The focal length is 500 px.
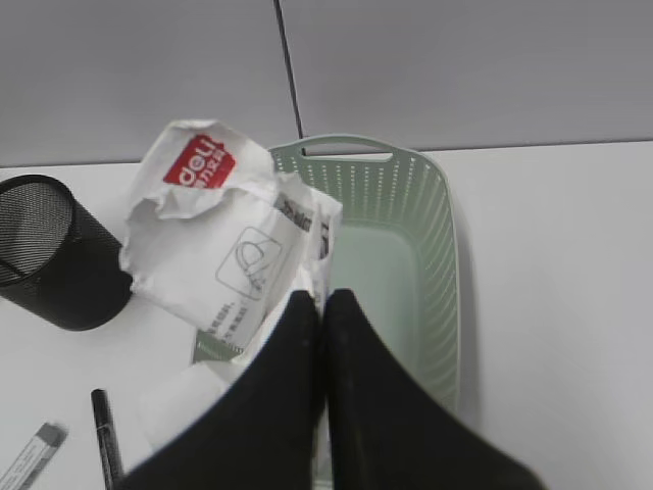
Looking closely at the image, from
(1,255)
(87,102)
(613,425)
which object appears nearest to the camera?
(613,425)

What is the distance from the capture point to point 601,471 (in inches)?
12.46

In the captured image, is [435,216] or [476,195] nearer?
[435,216]

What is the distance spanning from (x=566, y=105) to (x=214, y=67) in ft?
0.900

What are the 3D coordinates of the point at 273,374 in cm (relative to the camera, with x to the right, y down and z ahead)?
(-0.9, 2.4, 8.3)

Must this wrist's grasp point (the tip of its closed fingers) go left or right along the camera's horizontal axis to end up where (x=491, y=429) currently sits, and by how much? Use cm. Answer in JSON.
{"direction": "right", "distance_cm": 10.8}

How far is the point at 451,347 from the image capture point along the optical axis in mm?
286

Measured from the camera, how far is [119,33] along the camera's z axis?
0.347 m

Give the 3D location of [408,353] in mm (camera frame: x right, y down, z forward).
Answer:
(56, 90, 353)

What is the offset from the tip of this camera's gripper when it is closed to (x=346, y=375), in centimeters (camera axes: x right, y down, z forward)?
(0.4, -0.1, -3.7)

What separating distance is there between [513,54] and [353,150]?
13.0 cm

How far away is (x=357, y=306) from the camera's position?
0.359ft

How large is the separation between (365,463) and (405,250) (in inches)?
13.27

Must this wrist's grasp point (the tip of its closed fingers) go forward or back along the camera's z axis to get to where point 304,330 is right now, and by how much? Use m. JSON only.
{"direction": "back", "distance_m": 0.023}

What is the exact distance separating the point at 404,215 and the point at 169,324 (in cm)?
19.7

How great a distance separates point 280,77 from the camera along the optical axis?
382 mm

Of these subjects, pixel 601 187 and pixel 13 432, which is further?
pixel 601 187

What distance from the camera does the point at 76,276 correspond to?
1.126 ft

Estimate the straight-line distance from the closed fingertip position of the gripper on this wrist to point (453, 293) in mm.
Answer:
192

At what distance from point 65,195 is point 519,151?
1.162 ft

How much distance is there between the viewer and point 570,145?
1.406ft

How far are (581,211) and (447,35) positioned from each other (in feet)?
0.582

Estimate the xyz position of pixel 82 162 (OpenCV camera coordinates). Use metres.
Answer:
(-0.236, -0.060, 0.482)

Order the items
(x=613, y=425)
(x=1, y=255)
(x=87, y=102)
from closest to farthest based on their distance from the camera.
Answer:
(x=613, y=425), (x=1, y=255), (x=87, y=102)

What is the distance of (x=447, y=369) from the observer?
291 millimetres

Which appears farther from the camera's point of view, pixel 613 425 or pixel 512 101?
pixel 512 101

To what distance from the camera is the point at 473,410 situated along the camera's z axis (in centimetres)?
33.7
